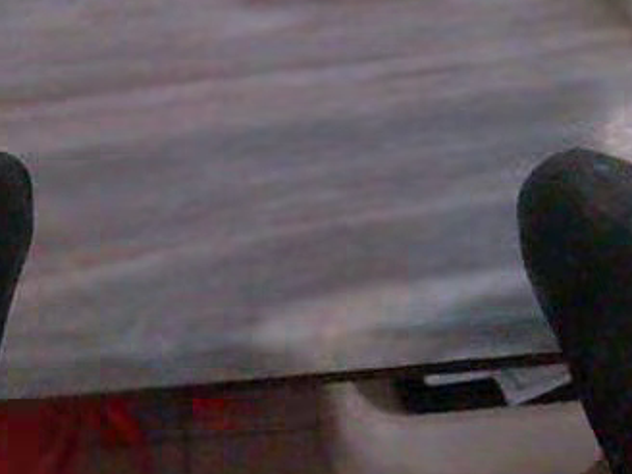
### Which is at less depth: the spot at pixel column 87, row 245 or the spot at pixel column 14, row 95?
The spot at pixel column 87, row 245

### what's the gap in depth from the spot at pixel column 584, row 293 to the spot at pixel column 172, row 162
8.9 cm

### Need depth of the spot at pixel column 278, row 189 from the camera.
17.5 cm

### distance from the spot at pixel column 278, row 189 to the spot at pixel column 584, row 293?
9.5 cm

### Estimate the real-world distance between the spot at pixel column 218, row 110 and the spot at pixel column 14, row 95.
5.3 cm

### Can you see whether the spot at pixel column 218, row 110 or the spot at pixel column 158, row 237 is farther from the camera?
The spot at pixel column 218, row 110

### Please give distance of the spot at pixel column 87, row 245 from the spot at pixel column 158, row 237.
1.5 cm

